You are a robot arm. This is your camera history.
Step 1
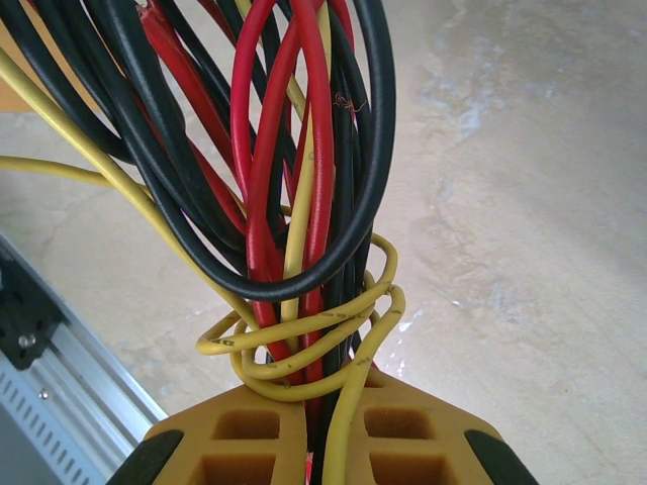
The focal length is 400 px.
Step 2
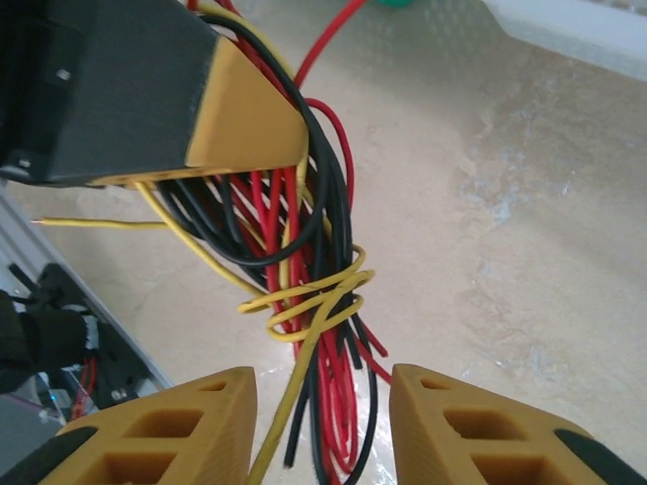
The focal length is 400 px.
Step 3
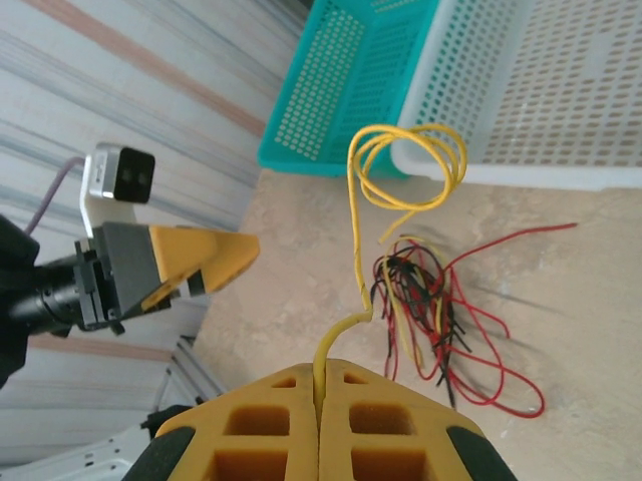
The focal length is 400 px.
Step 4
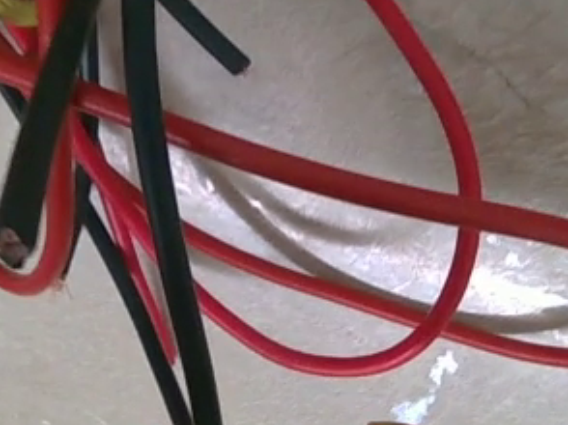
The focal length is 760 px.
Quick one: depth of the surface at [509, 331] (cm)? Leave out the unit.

13.0

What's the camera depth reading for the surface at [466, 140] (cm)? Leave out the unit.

11.6

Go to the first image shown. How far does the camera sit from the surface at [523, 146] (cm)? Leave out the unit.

22.7

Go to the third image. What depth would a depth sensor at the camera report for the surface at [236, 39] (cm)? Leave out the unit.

78.3

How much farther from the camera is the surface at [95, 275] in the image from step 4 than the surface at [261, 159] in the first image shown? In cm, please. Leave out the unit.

7.5

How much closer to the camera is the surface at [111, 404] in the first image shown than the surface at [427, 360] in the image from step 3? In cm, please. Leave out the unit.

9.7

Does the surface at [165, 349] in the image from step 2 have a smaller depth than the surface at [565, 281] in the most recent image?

no

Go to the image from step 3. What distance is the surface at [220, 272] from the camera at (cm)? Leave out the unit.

33.2

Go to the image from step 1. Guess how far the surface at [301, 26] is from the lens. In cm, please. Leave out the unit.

6.7

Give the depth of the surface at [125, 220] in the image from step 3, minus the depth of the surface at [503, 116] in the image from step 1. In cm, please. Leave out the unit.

7.0

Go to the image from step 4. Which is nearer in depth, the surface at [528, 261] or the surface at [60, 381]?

surface at [528, 261]

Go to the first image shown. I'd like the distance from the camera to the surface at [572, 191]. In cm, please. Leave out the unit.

21.9

